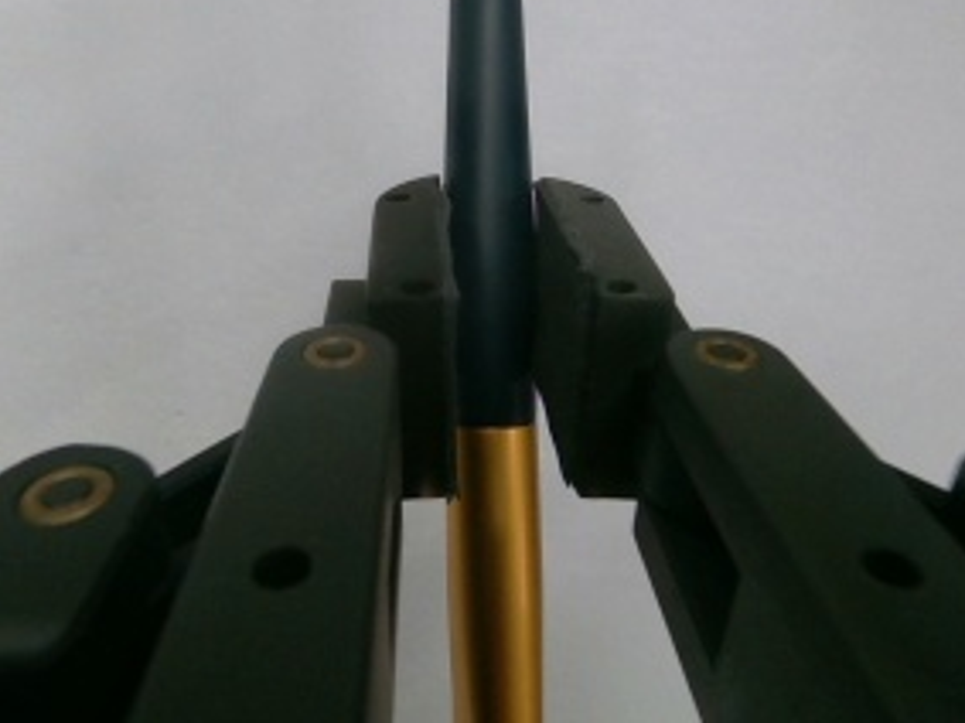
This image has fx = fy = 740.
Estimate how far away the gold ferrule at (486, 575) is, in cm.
10.1
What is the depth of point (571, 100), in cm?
21.3
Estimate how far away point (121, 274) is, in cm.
18.2
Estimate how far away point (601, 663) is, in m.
0.180
